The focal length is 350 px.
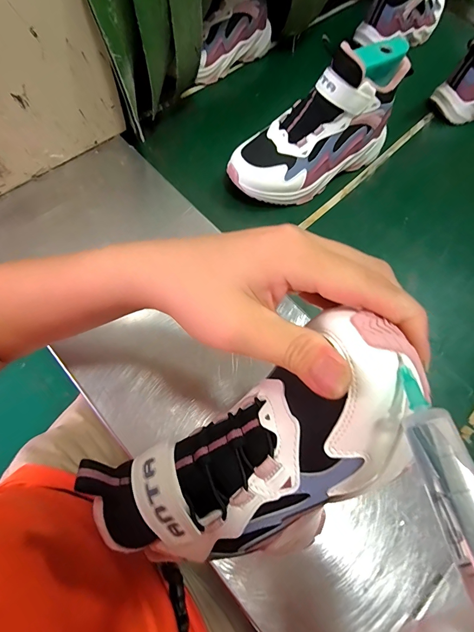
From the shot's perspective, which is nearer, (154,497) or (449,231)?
(154,497)

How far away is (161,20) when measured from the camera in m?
0.423

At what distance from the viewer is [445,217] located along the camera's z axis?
524mm

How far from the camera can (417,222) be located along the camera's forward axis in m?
0.511

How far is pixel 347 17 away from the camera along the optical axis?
2.339 ft

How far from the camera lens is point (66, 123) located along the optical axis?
0.431m

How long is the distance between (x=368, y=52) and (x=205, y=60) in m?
0.271

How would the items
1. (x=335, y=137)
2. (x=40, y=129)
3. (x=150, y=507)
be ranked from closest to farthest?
(x=150, y=507), (x=40, y=129), (x=335, y=137)

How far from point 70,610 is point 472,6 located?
1.181 metres

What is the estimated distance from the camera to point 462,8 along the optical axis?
760 mm

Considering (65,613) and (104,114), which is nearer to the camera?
(65,613)

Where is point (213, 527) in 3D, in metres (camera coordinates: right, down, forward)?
(-0.013, 0.115, 0.190)

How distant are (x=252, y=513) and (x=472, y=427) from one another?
33.2 centimetres

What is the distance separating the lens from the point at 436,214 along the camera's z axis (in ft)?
1.718

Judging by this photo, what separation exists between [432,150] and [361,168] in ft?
0.478

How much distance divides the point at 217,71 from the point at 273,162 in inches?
10.24

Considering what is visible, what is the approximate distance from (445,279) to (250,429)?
423mm

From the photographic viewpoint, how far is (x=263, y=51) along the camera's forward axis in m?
0.627

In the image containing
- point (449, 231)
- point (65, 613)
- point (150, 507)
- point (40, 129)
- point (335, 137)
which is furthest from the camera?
point (449, 231)

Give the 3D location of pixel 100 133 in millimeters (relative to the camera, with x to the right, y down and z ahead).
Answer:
(-184, -245, 470)

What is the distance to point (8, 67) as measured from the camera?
0.352 metres

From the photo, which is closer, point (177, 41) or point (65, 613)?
point (65, 613)

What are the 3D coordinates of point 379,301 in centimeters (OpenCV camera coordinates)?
(6.2, -0.6, 15.1)
